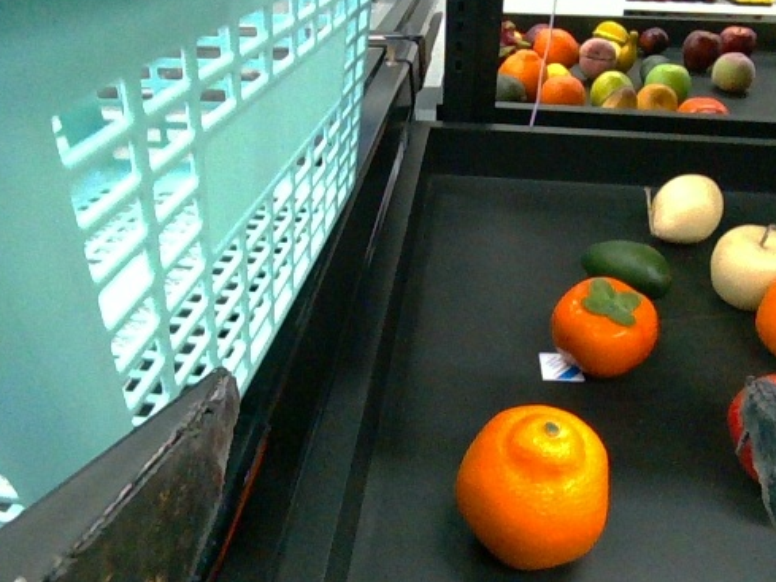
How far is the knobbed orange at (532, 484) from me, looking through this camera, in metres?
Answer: 0.367 m
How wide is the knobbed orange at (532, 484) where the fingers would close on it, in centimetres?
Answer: 9.3 cm
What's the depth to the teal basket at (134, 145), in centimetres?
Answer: 16.9 cm
